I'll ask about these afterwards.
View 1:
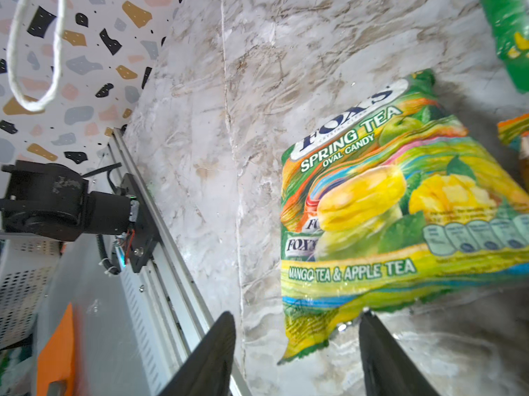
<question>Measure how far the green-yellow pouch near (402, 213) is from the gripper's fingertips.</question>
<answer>0.063m</answer>
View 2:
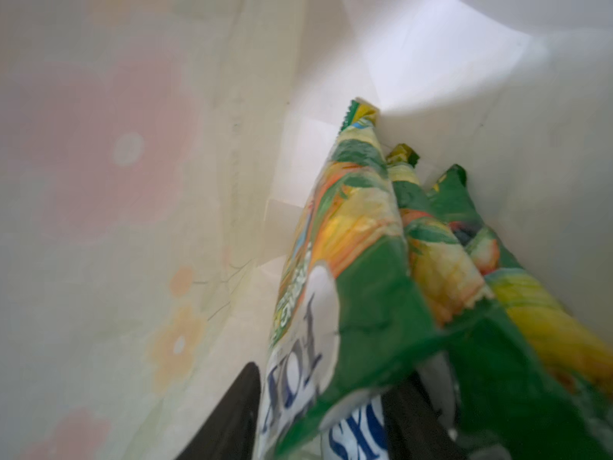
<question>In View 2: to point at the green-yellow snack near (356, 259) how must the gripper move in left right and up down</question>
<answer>Right: 0.009m, then up: 0.048m</answer>
